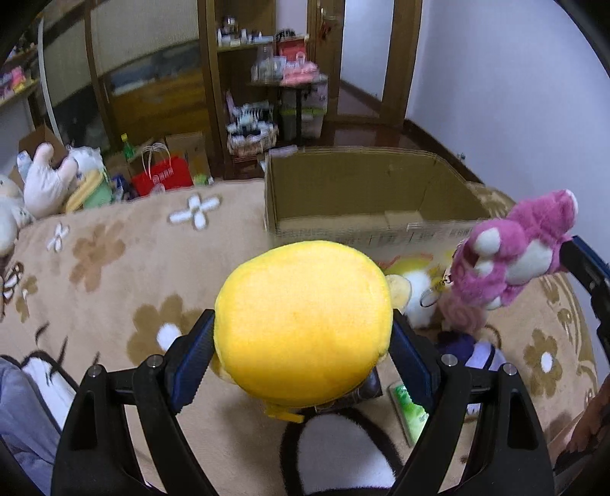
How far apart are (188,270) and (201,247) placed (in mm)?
41

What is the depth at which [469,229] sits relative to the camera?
189 mm

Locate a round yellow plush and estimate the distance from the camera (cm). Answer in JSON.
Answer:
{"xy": [303, 320], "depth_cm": 9.3}

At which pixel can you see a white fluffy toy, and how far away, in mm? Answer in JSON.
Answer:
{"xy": [419, 301], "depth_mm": 212}

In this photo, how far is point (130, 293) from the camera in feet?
0.856

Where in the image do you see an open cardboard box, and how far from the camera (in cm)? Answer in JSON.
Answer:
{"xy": [366, 198], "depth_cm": 32.8}

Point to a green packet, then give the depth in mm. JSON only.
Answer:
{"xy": [410, 412], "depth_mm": 168}

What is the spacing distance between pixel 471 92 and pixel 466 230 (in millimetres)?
1602

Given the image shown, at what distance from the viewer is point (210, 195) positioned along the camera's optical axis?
384 millimetres

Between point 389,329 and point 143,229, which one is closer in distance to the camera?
point 389,329

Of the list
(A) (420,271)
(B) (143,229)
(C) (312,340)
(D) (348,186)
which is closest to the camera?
(C) (312,340)

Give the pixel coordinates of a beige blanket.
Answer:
[95,267]

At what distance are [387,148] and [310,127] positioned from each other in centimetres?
58.9

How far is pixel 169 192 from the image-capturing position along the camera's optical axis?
0.404m

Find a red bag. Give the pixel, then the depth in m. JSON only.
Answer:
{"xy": [162, 177], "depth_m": 0.767}

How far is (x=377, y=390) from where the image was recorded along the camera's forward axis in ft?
0.594

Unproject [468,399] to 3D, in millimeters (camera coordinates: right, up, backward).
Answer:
(52, -47, -48)

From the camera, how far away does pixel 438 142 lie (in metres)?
1.478

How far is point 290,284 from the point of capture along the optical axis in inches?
3.92

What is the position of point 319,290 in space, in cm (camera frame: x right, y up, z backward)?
(0.7, -1.7, -9.7)

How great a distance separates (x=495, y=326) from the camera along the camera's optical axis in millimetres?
224

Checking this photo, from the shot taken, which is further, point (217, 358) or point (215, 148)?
point (215, 148)

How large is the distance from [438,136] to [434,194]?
1.674 m
